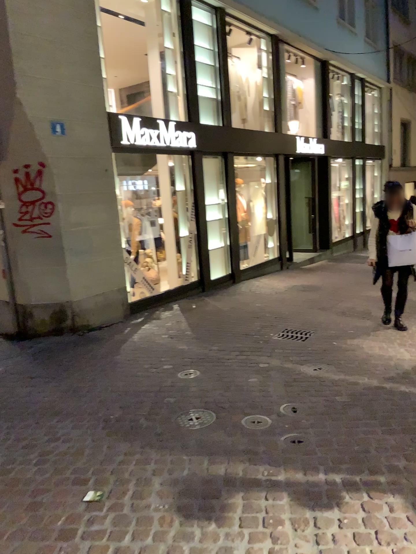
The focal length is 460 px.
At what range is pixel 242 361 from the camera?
445cm

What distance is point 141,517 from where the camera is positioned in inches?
87.0

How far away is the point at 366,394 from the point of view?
3457 millimetres

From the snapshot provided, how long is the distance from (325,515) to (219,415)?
1233mm

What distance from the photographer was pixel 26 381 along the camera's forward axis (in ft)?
13.5

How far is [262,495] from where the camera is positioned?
2324 mm

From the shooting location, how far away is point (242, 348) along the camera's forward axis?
486 cm

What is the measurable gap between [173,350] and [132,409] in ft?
4.78

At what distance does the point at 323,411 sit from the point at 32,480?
1.91 metres

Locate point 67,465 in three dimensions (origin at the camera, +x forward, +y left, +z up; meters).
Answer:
(2.71, 0.82, -1.14)

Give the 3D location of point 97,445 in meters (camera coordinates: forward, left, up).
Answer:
(2.92, 0.69, -1.11)

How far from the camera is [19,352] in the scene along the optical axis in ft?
16.2

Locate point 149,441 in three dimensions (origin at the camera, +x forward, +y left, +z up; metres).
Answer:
(2.95, 0.37, -1.09)

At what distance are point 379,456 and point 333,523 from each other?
0.66 m

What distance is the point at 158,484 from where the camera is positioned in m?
2.47

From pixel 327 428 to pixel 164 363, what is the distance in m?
1.91

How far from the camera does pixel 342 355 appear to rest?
441 centimetres
